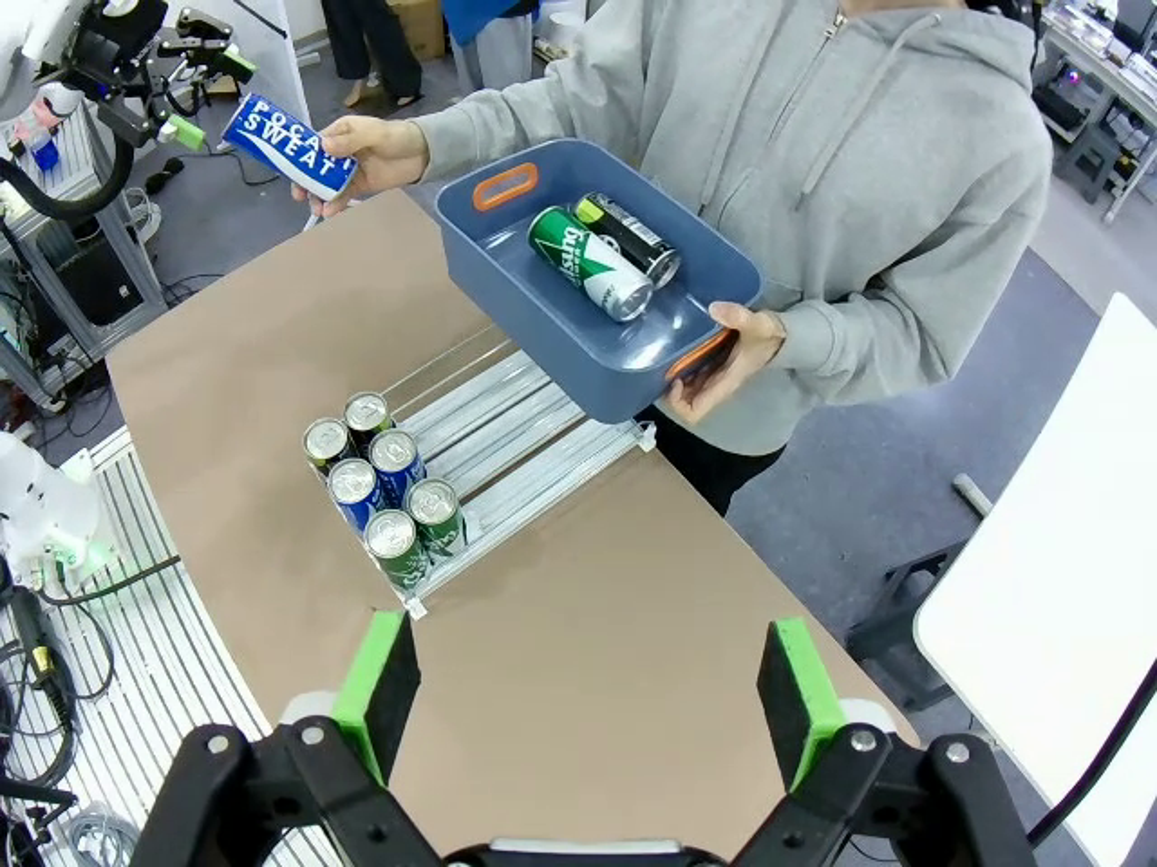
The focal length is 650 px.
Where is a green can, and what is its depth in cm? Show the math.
Position in the image: (561, 239)
Edge pixels: (574, 282), (607, 244)
Size in pixels = sqrt((607 - 574)**2 + (282 - 244)**2) = 50 px
True size ~ 4.8 cm
Depth = focal length * true size / size in pixels = 650 * 4.8 / 50 = 62.4 cm
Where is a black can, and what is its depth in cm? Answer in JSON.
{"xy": [637, 242], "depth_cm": 60.2}
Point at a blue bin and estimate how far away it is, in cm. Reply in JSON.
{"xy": [611, 369], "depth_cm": 50.4}
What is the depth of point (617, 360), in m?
0.606
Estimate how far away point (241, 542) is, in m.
0.752
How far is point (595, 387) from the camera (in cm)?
54.3
